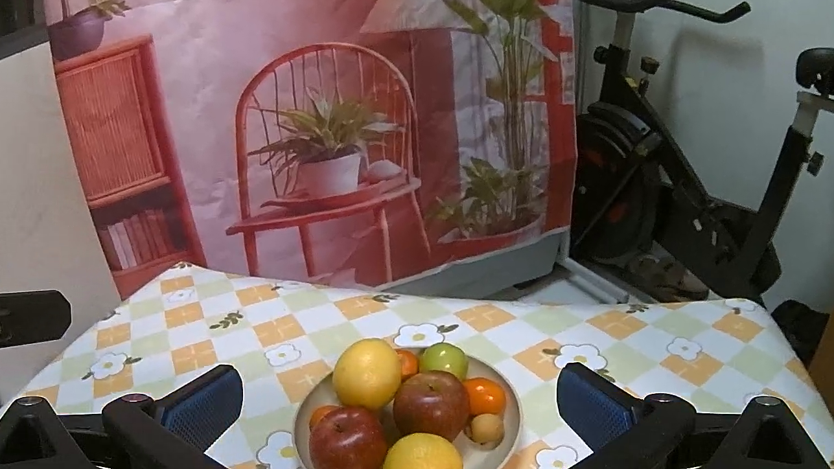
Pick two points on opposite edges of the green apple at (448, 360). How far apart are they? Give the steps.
Physical size ≈ 4.4 cm
Endpoints: (422, 354), (468, 365)
Size in the image = √((468 - 422)² + (365 - 354)²) = 47 px
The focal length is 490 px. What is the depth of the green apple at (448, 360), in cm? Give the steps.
Distance = focal length × physical size / size in the image = 490 × 4.4 / 47 = 45.9 cm
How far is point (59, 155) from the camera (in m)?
1.016
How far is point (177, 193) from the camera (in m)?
0.905
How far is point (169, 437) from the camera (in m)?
0.073
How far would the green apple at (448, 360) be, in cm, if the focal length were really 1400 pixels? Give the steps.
Distance = focal length × physical size / size in the image = 1400 × 4.4 / 47 = 131.1 cm
